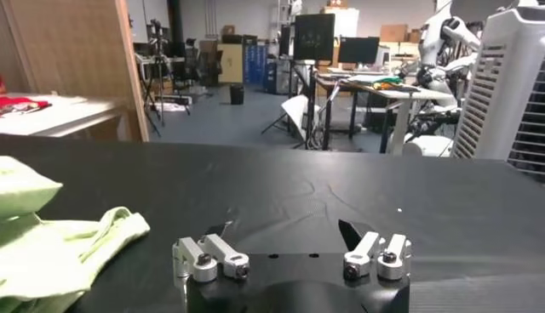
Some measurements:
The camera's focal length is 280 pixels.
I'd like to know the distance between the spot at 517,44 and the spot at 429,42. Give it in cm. Estimated: 170.9 centimeters.
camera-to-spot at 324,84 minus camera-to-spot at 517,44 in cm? 130.5 centimeters behind.
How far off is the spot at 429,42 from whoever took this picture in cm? It's 236.2 centimeters away.
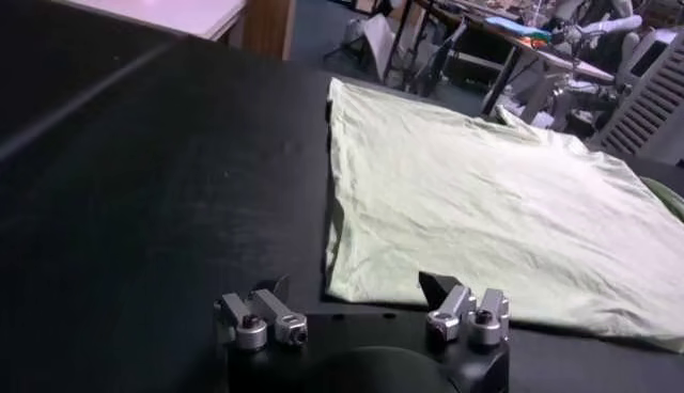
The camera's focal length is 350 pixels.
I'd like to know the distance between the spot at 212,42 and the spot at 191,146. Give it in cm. Estimated: 32.0 centimeters.
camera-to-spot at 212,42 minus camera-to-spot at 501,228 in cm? 21.2 centimeters behind.
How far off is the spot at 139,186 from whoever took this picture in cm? It's 29.2 centimeters away.
